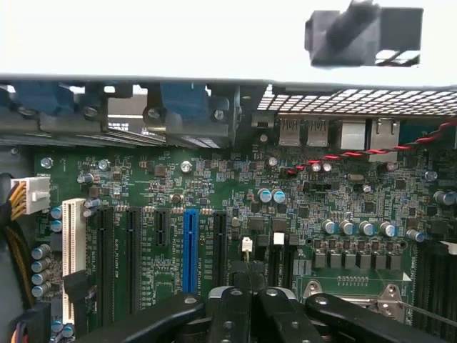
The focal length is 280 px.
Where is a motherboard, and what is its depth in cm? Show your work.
Position in the image: (173, 217)
Edge pixels: (36, 240), (424, 233)
Size in pixels = √((424 − 36)² + (240 − 233)²) = 388 px
True size ≈ 27.4 cm
Distance = focal length × true size ÷ size in pixels = 280 × 27.4 ÷ 388 = 19.8 cm
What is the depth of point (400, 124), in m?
0.172
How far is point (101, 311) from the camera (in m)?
0.199
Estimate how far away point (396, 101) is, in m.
0.124
